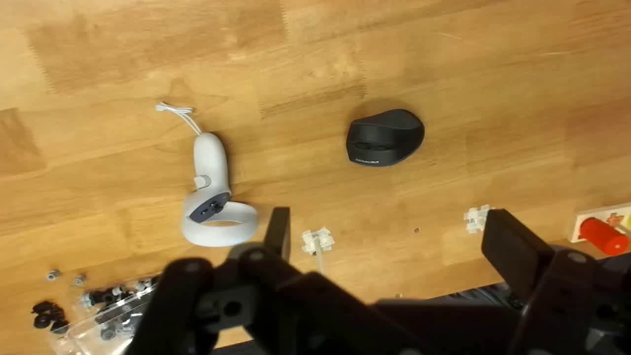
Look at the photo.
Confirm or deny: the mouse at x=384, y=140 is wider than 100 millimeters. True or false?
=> False
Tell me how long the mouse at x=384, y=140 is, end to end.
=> ~102 millimeters
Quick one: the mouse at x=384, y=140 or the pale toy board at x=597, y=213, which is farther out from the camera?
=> The pale toy board
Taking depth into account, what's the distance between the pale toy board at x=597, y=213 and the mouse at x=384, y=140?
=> ~406 millimeters
